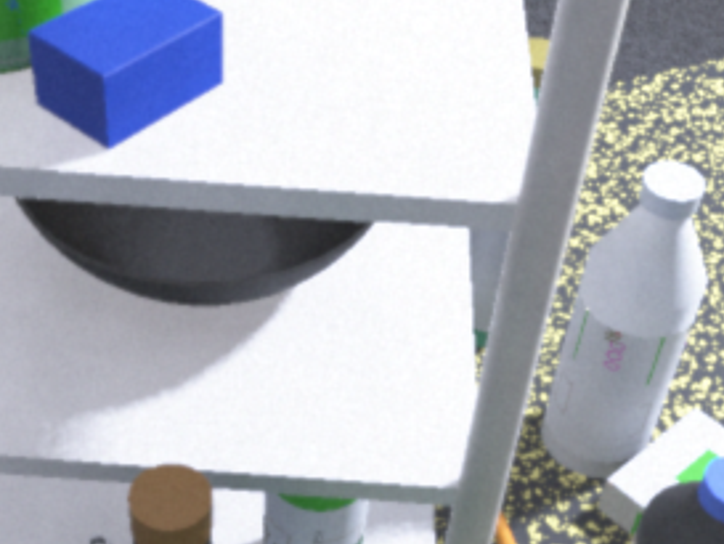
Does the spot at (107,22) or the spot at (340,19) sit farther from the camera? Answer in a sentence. The spot at (340,19) is further away.
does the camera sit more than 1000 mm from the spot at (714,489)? no
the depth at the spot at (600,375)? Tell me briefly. Approximately 720 mm.
